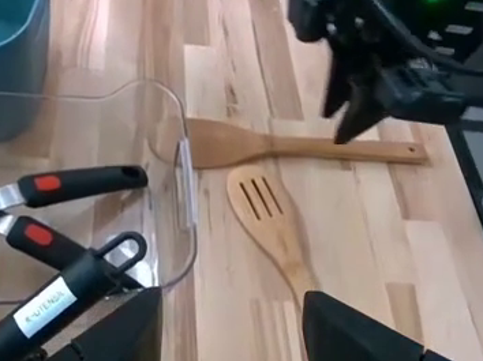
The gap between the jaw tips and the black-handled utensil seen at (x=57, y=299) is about 4 inches.
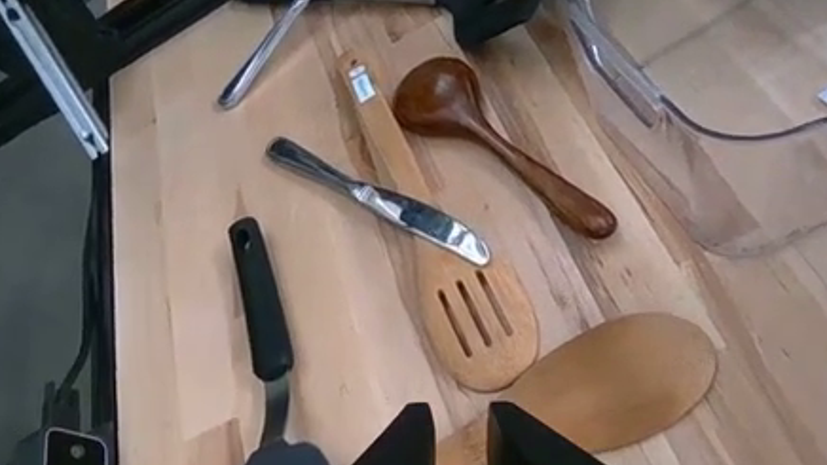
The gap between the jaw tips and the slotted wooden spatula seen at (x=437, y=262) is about 10 inches.
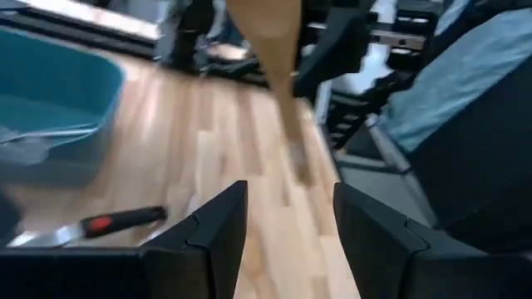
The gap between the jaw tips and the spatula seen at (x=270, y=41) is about 5 inches.
